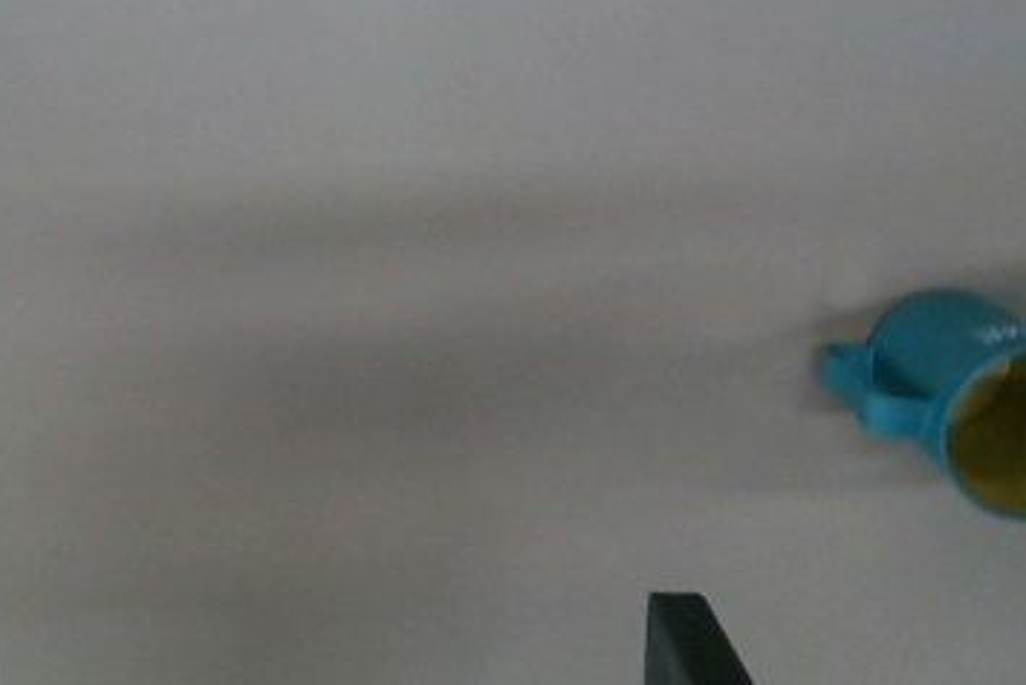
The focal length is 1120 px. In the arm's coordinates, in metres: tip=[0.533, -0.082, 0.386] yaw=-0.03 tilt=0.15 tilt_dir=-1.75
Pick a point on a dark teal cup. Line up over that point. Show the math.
Dark teal cup: at (955, 377)
Going straight down, the gripper lands at: (388, 125)
Gap right in the picture ≈ 0.243 m
Gap up in the picture ≈ -0.096 m
Picture right, in the arm's axes = (cos(yaw), sin(yaw)) = (cos(-0.03), sin(-0.03)) = (1.000, -0.030)
Picture up, in the arm's axes = (-sin(yaw), cos(yaw)) = (0.030, 1.000)
Move = gap right × picture right + gap up × picture up = 0.243 × (1.000, -0.030) + (-0.096) × (0.030, 1.000) = (0.240, -0.103) m
Target = tip + move = (0.533, -0.082) + (0.240, -0.103) = (0.773, -0.185) m
Length of the move = √(0.240² + (-0.103)²) = 0.261 m
Lined up before the move (within 0.02 m)? 0.261 ≥ 0.02, so no
